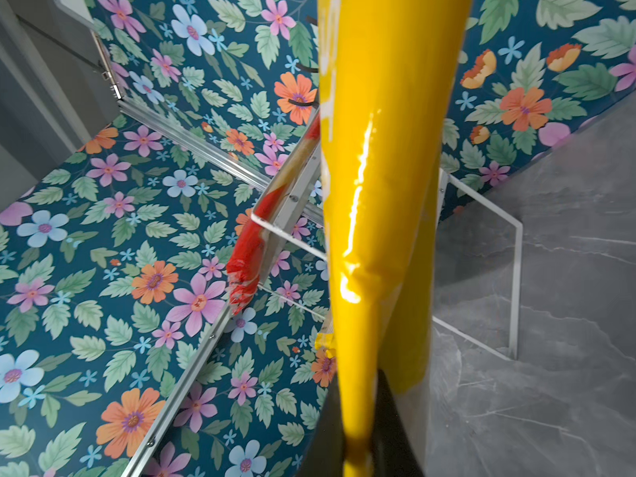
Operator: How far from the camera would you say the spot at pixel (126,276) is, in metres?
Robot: 0.756 meters
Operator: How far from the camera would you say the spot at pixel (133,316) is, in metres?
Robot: 0.728 meters
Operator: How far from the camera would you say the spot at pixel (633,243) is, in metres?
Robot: 0.231 meters
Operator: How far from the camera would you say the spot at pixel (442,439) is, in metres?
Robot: 0.367 meters
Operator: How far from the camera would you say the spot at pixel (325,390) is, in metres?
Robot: 0.763 meters
